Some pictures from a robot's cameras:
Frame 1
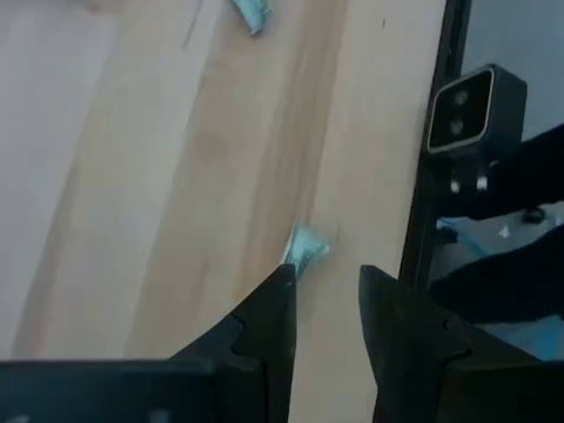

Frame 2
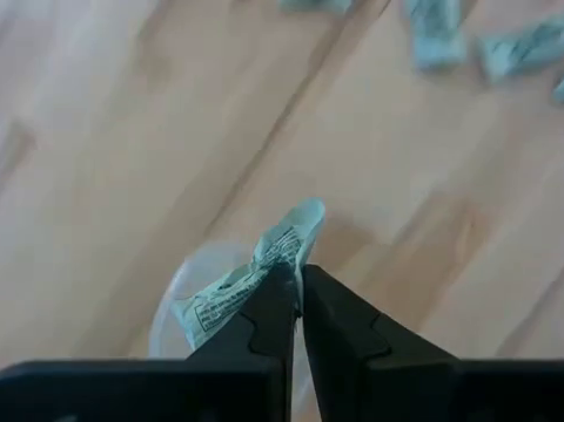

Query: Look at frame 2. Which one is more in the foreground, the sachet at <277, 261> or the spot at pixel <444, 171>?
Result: The sachet at <277, 261>
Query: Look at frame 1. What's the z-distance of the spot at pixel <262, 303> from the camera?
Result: 8.0 centimetres
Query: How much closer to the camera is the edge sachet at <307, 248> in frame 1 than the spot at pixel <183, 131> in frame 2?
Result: 4.4 centimetres
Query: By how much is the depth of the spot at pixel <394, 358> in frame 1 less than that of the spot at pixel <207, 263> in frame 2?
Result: 17.0 centimetres
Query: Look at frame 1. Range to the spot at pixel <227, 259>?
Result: 20.0 centimetres
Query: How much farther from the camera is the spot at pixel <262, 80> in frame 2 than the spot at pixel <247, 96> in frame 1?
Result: 3.5 centimetres
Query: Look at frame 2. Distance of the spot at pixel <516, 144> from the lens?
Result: 23.0 centimetres
